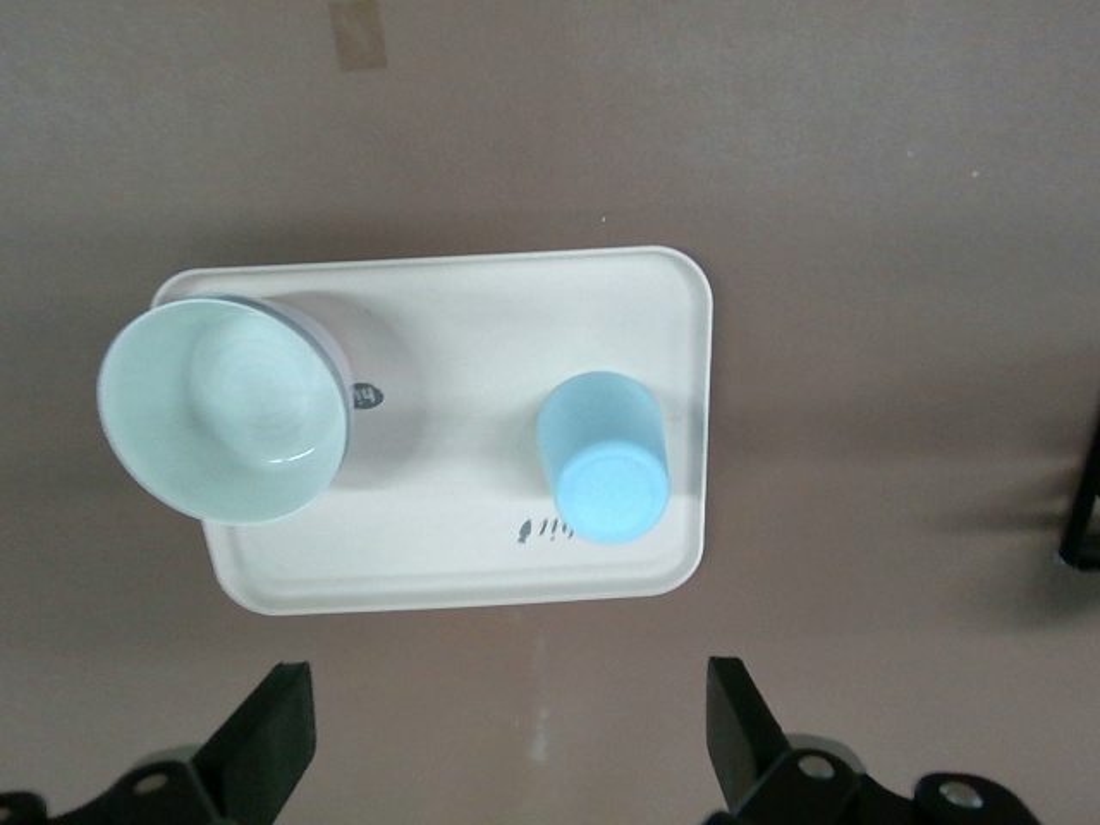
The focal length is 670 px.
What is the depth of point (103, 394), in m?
0.319
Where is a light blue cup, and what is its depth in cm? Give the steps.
Pixel: (597, 430)
Opposite edges: (543, 465), (664, 451)
Span in the image = √((664 - 543)² + (465 - 451)²) = 122 px
Actual span ≈ 6.1 cm
Distance = focal length · actual span / span in the image = 670 · 6.1 / 122 = 33.5 cm
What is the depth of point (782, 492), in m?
0.418
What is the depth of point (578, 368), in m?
0.383
